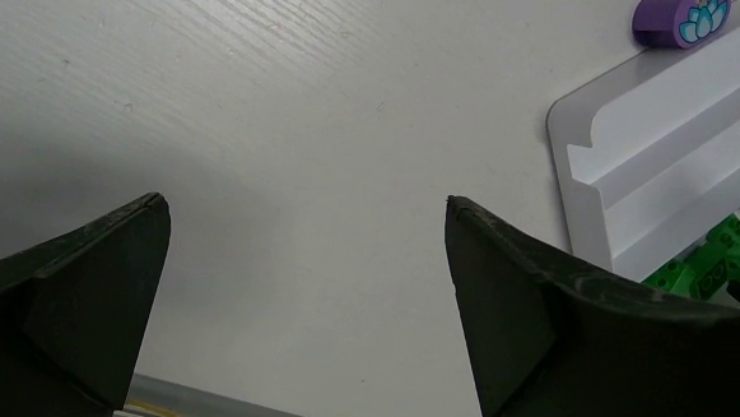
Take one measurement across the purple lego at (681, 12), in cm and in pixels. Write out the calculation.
Physical size ≈ 6.6 cm
Endpoints: (634, 12), (727, 12)
Size in the image = 727 − 634 = 93 px
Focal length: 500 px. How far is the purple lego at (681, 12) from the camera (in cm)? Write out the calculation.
Depth = focal length × physical size ÷ size in the image = 500 × 6.6 ÷ 93 = 35.5 cm
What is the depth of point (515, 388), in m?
0.10
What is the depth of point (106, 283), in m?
0.11
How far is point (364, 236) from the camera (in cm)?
32.1
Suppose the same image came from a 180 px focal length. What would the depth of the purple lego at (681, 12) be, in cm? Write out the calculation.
Depth = focal length × physical size ÷ size in the image = 180 × 6.6 ÷ 93 = 12.8 cm
